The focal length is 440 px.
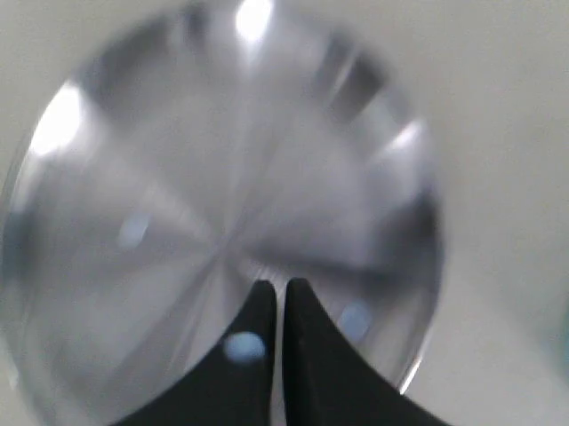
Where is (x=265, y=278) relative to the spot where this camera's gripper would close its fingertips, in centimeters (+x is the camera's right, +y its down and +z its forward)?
(-0.8, 0.7, 8.3)

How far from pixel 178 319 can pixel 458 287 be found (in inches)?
5.13

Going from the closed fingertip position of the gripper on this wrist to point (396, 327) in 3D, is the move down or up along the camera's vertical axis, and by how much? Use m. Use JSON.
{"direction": "down", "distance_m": 0.028}

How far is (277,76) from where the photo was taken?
0.201m

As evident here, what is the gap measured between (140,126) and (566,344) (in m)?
0.220

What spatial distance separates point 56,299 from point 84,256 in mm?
24

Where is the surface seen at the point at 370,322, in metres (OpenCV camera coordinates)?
(0.040, 0.058, 0.200)

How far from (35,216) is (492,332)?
0.717 ft

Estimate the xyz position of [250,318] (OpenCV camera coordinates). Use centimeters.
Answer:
(-0.7, 2.6, 9.3)

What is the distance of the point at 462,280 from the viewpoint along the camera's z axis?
204 millimetres

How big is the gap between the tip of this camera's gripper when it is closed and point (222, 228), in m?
0.091

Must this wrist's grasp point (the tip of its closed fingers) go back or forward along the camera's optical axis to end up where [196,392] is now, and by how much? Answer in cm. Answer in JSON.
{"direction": "back", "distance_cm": 5.4}

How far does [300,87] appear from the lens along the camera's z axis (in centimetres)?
20.1

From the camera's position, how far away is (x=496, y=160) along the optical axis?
0.669 feet

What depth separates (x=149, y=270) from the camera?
20.5cm

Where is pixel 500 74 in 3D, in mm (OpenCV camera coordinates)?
(100, -56, 203)

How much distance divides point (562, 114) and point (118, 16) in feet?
0.694

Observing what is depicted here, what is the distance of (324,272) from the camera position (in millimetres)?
202

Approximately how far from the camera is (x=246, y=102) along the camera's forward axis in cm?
20.3

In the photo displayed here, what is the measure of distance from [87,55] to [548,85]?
0.215 metres

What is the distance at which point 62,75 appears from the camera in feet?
0.690

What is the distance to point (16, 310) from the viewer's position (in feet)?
0.669
